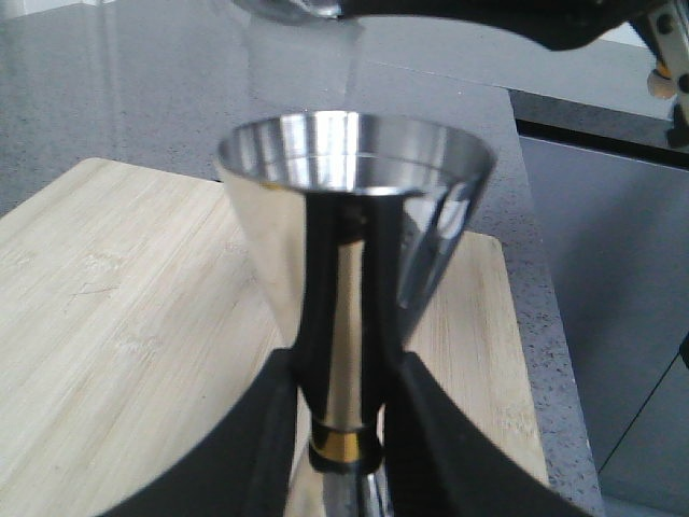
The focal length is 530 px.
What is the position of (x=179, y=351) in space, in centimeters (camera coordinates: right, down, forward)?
(-7.0, 4.8, 22.5)

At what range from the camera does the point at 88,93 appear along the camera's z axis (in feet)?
1.631

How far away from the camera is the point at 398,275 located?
85 millimetres

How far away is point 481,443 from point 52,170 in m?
0.374

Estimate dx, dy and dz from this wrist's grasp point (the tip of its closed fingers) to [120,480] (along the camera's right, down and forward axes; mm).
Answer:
(-73, 47, 59)

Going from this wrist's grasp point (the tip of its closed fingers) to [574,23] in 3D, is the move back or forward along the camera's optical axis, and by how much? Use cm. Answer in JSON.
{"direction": "forward", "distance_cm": 1.8}

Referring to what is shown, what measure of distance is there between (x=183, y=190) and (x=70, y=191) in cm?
6.4

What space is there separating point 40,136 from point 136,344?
266 mm

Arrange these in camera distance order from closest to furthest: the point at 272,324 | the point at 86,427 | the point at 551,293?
1. the point at 86,427
2. the point at 272,324
3. the point at 551,293

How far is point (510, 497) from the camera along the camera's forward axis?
2.61 inches

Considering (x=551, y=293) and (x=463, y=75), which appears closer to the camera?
(x=551, y=293)

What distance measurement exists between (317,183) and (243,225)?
0.027 m

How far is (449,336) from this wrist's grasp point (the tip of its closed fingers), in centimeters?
15.0

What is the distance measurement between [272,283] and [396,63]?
0.726 metres

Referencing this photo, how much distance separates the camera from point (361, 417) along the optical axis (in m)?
0.103

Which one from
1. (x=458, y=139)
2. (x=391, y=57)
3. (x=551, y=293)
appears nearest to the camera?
(x=458, y=139)

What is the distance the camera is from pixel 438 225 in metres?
0.082

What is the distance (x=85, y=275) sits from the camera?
257 millimetres

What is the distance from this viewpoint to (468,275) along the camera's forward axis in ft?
0.994

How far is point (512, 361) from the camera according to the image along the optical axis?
0.248 m

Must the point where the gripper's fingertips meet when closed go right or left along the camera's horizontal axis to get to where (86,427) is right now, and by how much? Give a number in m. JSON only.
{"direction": "left", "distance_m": 0.091}

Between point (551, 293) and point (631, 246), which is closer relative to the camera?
point (551, 293)

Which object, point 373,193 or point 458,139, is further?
point 458,139

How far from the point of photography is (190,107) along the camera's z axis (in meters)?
0.505

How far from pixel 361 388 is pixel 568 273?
0.824 m

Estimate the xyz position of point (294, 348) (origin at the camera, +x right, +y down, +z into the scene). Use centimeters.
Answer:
(-0.9, 2.0, 9.8)

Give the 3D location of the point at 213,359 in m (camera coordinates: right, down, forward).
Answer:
(-0.055, 0.051, 0.224)
